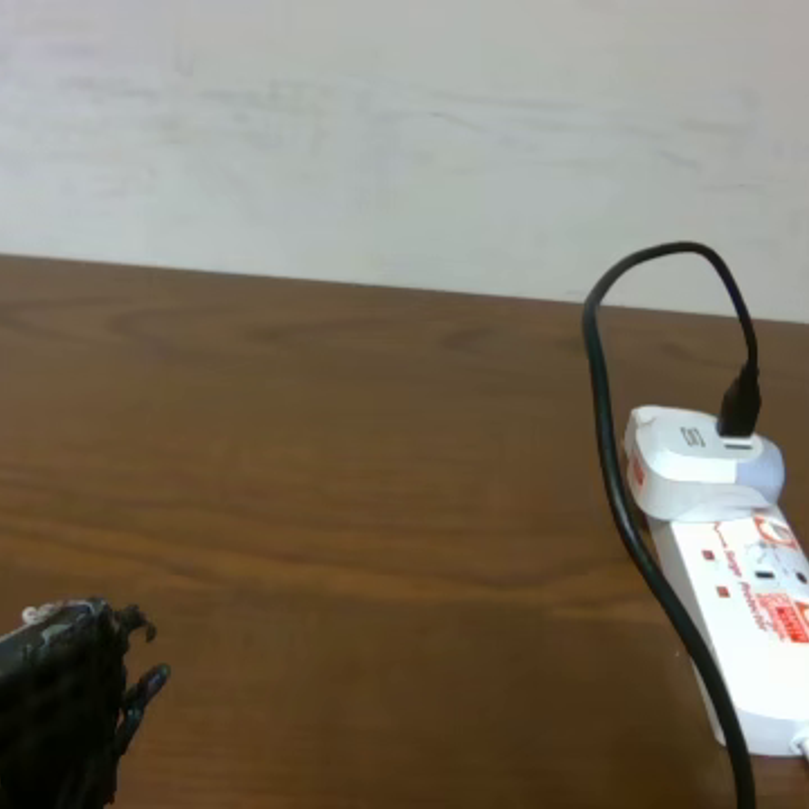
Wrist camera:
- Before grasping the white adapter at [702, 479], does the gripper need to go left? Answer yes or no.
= no
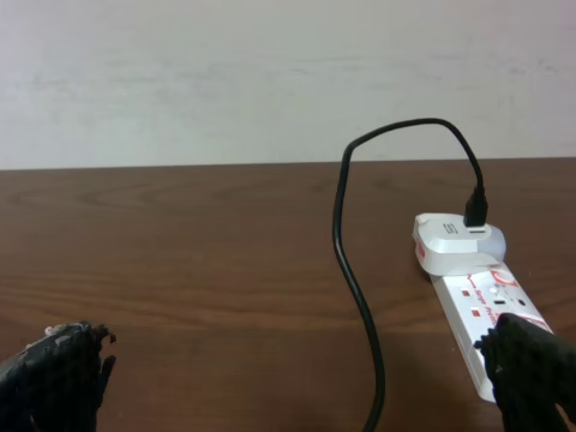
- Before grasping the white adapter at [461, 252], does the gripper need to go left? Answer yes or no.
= no
